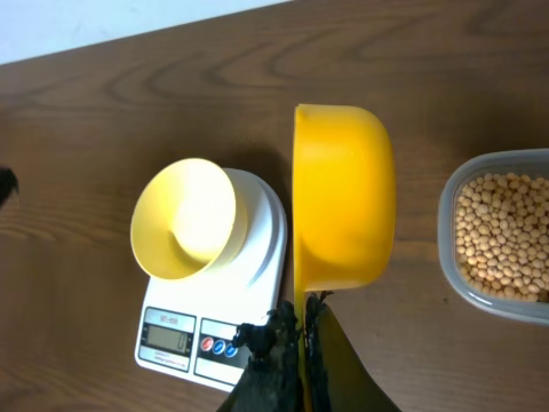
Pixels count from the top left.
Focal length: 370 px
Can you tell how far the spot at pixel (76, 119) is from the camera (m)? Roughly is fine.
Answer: 0.61
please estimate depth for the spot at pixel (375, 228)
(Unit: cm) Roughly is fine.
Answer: 10
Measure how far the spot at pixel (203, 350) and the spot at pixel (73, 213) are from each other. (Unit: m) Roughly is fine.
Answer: 0.30
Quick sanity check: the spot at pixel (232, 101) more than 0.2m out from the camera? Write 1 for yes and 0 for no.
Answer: 1
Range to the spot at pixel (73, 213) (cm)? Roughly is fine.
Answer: 54
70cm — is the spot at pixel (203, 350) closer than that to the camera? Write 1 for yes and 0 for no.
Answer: 1
